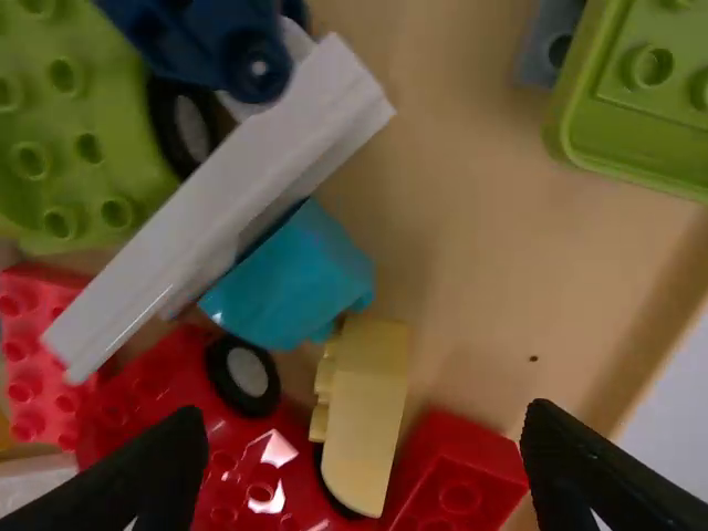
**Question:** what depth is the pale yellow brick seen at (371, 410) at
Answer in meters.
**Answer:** It's roughly 0.110 meters from the lens.

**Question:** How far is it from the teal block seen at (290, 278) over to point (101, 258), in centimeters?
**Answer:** Somewhere around 7.2 centimeters.

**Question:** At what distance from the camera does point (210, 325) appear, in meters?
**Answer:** Approximately 0.143 meters.

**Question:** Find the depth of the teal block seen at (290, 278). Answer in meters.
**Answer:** 0.106 meters.

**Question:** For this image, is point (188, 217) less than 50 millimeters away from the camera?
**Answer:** No.

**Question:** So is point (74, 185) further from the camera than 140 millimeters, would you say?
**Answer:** No.

